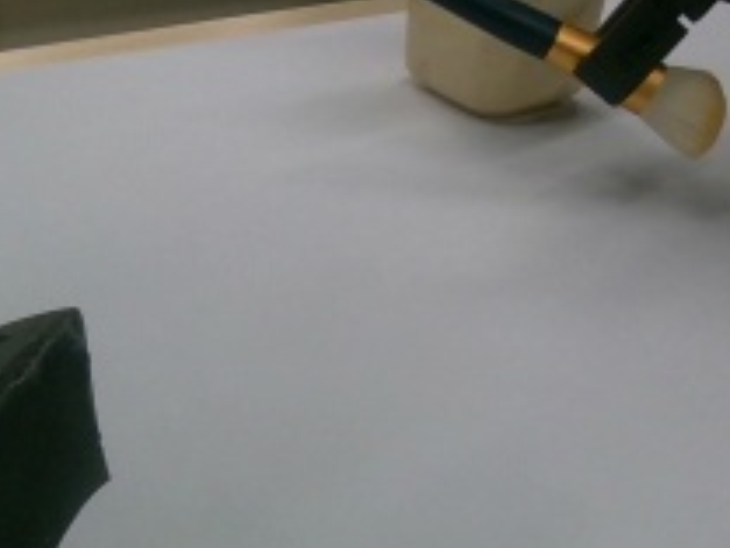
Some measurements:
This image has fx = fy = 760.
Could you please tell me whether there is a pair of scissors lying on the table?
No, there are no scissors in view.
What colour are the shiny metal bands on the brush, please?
The shiny bands on the brush are gold.
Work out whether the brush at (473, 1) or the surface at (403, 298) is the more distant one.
the brush at (473, 1)
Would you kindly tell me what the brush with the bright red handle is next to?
The brush's handle is actually dark rather than bright red, and it is next to a beige object.
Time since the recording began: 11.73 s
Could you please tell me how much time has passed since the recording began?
11.73 s
